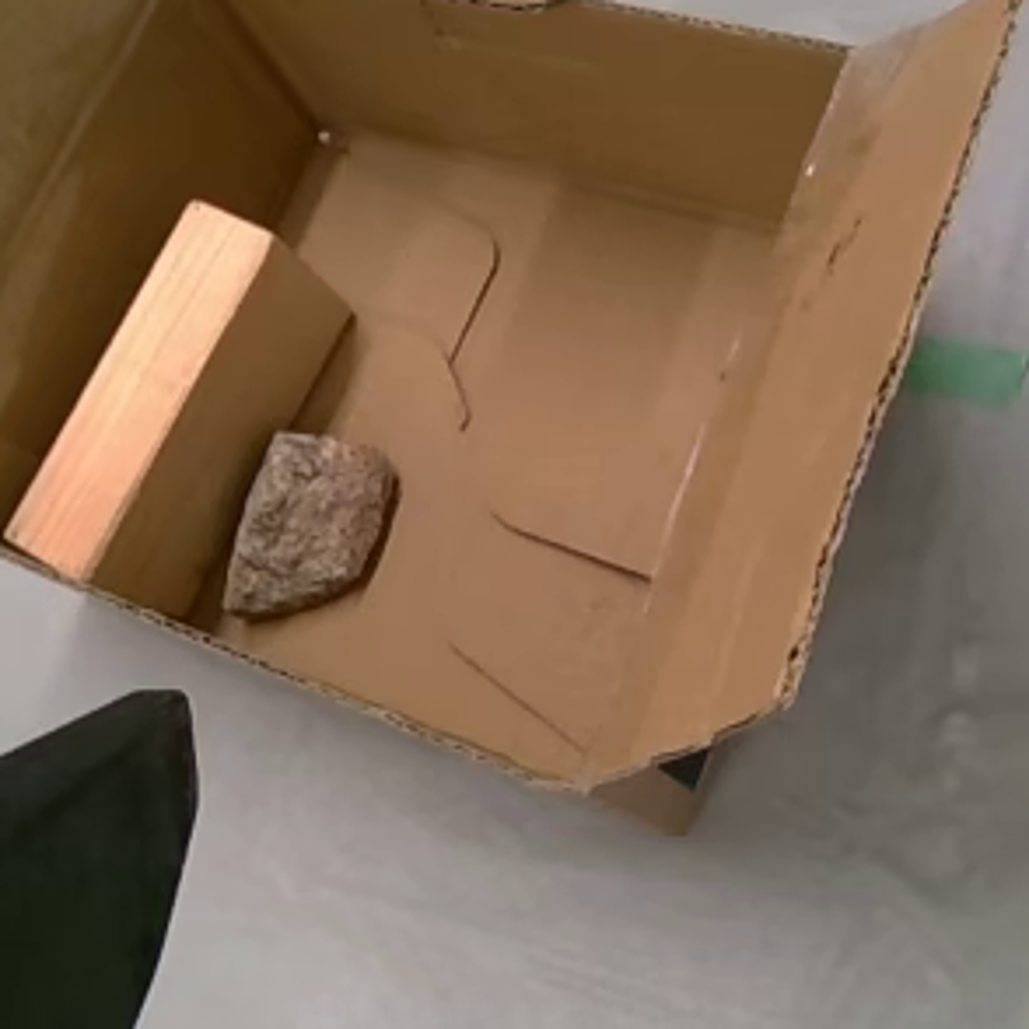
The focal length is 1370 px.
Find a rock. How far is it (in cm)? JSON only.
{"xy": [323, 491], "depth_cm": 44.1}
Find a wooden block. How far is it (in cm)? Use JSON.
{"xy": [215, 358], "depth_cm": 42.6}
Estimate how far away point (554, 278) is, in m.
0.468
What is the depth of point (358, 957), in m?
0.411
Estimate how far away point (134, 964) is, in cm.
9.5
